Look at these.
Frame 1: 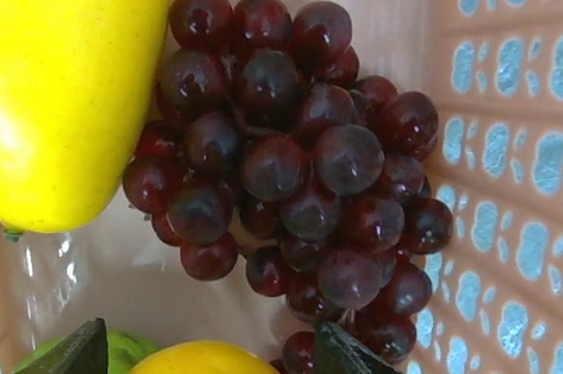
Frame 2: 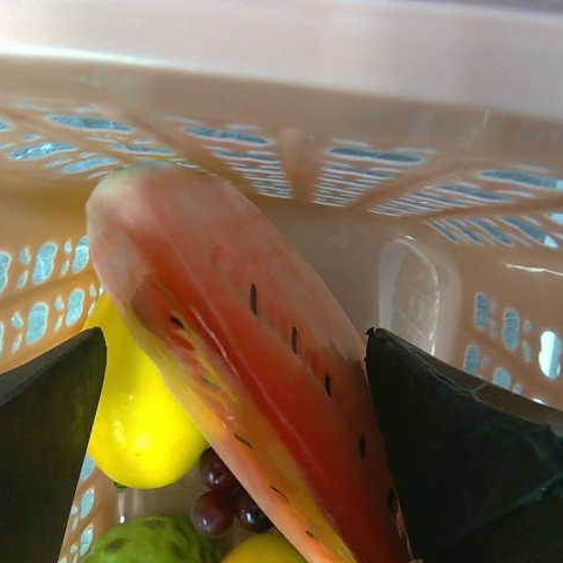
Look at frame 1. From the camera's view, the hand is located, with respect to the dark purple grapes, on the left.
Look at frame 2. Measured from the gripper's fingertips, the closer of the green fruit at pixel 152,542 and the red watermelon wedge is the red watermelon wedge.
